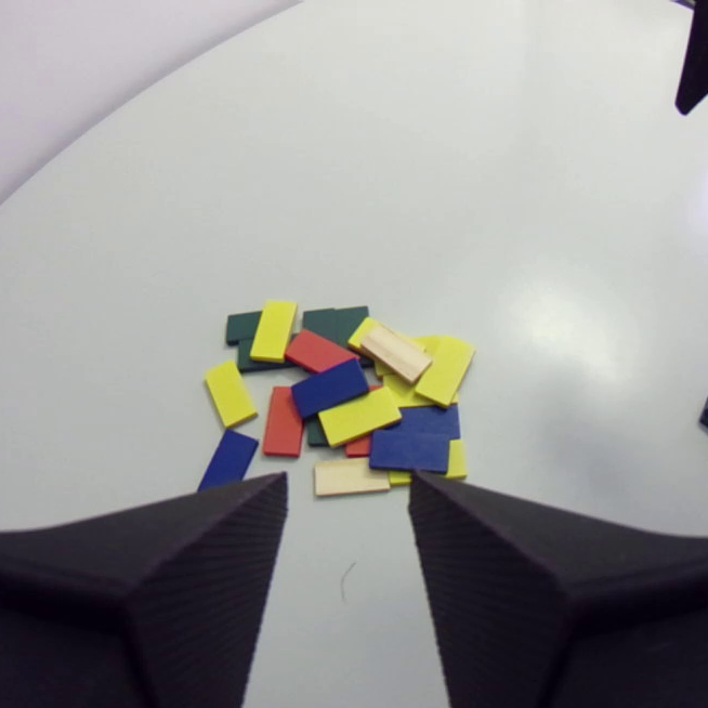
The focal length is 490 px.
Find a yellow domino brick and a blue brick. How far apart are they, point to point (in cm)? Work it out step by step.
Yellow domino brick: pixel (233, 402), depth ≈ 29.1 cm
Blue brick: pixel (329, 388), depth ≈ 27.6 cm
Difference across the image ≈ 6.0 cm
Depth difference = 29.1 − 27.6 = 1.5 cm
Straight-line distance = √(difference across the image² + depth difference²) = √(6.0² + 1.5²) = 6.2 cm
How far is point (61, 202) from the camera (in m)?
0.435
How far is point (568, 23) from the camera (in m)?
0.515
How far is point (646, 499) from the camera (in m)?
0.231
